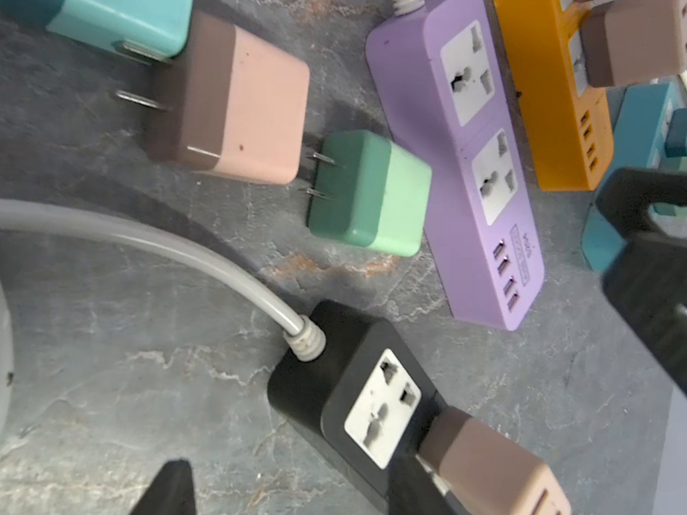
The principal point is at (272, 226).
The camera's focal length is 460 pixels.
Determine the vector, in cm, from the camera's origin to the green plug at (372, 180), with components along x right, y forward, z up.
3.4, 17.6, 1.5
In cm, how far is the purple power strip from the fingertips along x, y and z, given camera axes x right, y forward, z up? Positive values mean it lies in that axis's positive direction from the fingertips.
6.2, 9.4, 11.4
